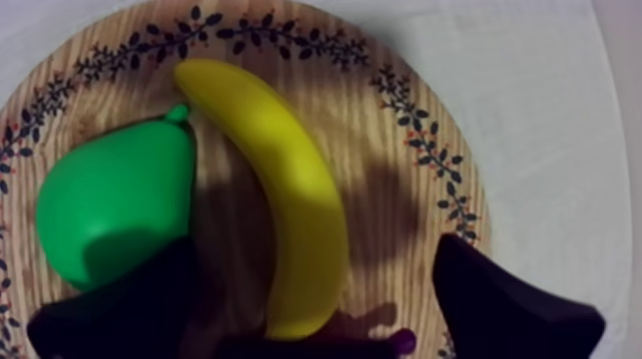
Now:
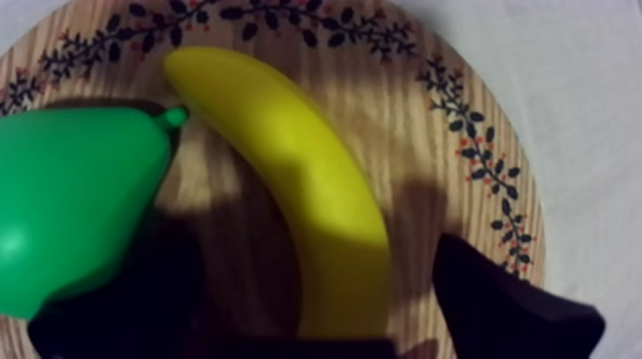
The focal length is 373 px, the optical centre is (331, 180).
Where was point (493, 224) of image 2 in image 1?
[439, 203]
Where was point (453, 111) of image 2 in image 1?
[401, 109]
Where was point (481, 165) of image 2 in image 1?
[427, 153]
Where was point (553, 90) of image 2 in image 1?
[498, 92]
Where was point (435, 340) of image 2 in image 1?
[393, 303]
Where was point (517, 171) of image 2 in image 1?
[460, 159]
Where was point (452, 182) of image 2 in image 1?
[401, 167]
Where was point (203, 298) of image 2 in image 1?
[199, 257]
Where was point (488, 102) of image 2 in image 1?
[432, 102]
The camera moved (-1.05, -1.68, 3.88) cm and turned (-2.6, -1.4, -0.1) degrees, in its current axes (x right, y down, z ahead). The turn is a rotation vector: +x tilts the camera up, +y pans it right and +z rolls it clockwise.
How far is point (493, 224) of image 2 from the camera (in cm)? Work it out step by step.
Match in image 1: (439, 203)
Lens distortion: too large to triangulate
Depth ≈ 16.2 cm
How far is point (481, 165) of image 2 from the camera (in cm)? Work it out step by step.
Match in image 1: (427, 153)
Lens distortion: too large to triangulate
Depth ≈ 15.8 cm
